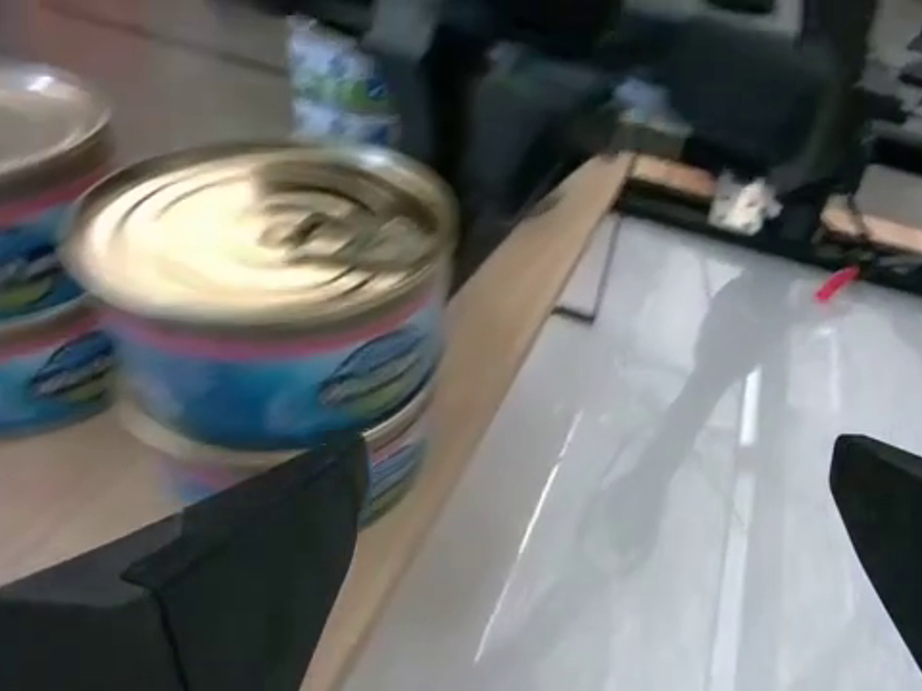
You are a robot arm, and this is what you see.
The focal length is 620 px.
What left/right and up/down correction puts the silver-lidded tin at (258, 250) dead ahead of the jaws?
7.4 cm to the left, then 3.0 cm up.
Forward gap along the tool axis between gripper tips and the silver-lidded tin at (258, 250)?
3.9 cm.
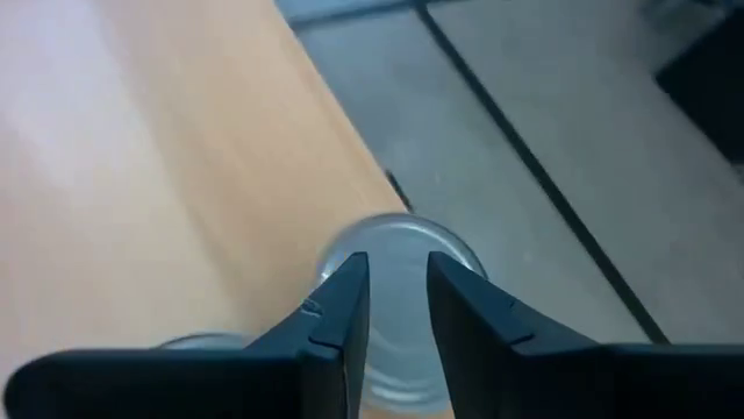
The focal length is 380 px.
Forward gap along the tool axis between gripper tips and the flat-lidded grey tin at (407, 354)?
2.7 cm.
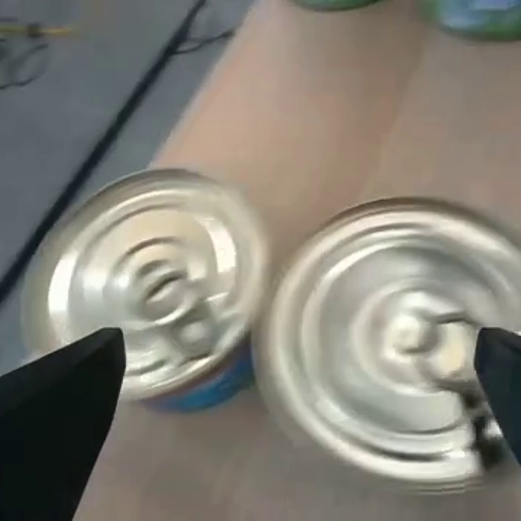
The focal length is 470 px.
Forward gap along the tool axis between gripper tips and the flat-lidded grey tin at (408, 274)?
2.5 cm.
